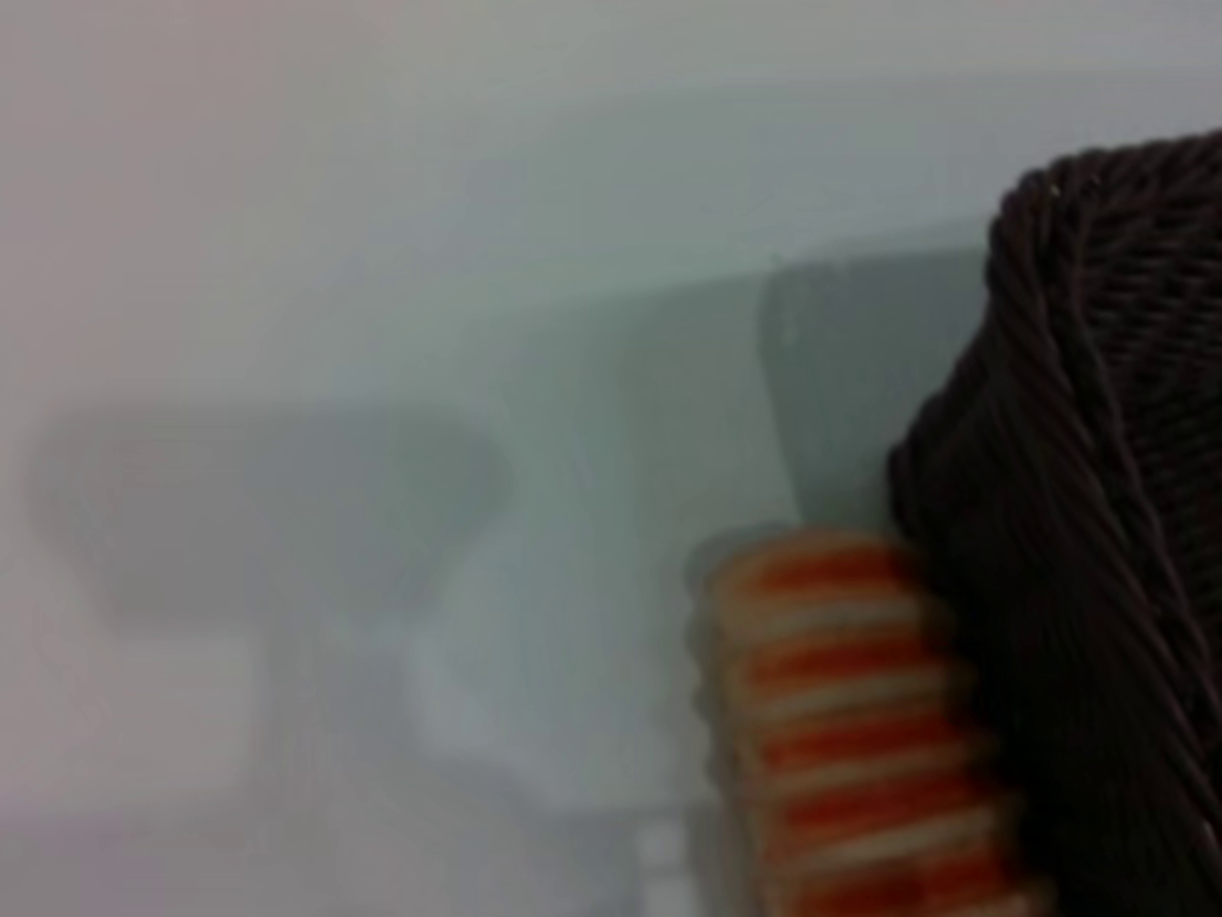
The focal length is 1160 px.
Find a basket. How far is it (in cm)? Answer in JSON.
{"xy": [1058, 476], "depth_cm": 20.6}
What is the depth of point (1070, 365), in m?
0.211
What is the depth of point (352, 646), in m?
0.253
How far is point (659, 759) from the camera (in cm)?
25.9
